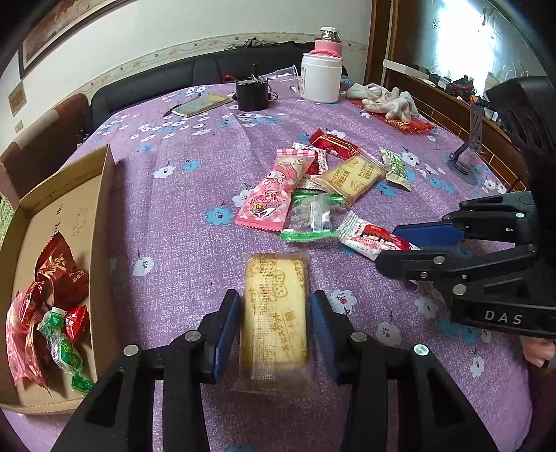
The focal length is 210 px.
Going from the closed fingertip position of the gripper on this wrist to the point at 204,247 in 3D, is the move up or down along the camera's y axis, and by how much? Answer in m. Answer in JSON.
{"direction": "up", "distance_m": 0.029}

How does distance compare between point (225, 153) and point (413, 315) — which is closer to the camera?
point (413, 315)

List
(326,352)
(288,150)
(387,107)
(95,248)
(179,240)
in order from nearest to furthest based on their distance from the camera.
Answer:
(326,352) < (95,248) < (179,240) < (288,150) < (387,107)

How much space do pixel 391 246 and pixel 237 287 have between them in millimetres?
108

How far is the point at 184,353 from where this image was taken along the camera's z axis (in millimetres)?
66

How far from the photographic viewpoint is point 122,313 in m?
0.116

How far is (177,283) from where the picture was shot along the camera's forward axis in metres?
0.134

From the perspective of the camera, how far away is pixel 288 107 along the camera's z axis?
33.4cm

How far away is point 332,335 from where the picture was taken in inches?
3.20

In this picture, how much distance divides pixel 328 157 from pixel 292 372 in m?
0.220

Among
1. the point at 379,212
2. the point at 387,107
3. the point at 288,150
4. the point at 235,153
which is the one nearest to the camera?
the point at 379,212

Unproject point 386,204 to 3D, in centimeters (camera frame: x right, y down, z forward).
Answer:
(10.8, -3.3, 18.3)

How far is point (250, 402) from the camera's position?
0.090 meters

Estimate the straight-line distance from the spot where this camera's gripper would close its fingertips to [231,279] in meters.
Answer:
0.030

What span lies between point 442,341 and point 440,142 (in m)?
0.387

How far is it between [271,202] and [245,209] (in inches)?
0.84

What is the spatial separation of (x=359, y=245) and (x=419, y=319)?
7.1 centimetres

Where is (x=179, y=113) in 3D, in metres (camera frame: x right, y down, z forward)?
(-0.190, -0.253, 0.342)

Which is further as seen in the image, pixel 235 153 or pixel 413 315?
pixel 235 153

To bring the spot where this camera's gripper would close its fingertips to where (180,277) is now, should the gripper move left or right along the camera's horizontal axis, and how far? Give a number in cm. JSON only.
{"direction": "left", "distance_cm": 6.5}

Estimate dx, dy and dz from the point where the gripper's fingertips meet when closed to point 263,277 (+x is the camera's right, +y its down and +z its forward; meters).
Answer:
(-0.007, -0.012, -0.003)

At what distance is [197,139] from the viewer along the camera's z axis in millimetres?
254

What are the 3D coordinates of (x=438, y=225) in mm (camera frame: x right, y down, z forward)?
(116, -10, 119)

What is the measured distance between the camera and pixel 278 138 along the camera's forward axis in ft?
0.822

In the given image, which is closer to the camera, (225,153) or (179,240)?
(179,240)

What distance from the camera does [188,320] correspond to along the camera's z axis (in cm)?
11.8

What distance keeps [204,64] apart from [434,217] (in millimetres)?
1469
